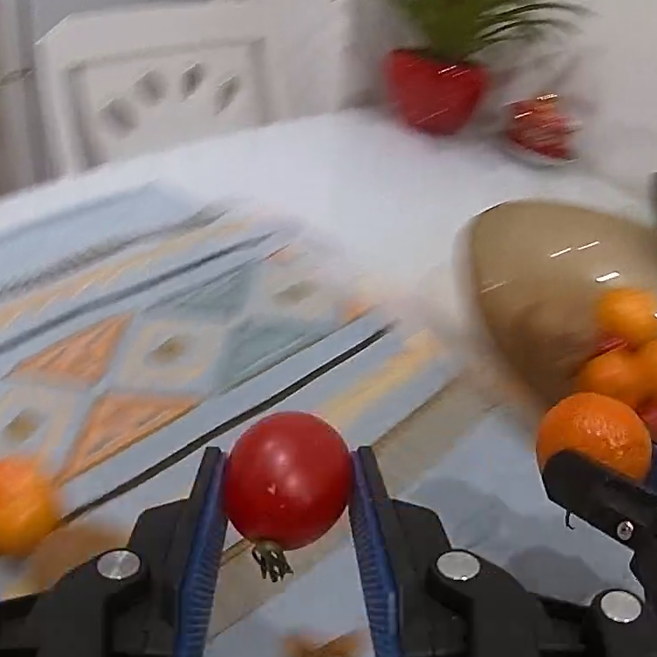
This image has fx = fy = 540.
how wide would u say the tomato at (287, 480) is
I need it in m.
0.029 metres

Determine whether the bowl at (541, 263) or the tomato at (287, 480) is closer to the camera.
The tomato

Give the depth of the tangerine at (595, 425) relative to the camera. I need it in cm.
15.4 centimetres

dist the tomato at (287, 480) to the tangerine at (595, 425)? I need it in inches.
4.4 inches

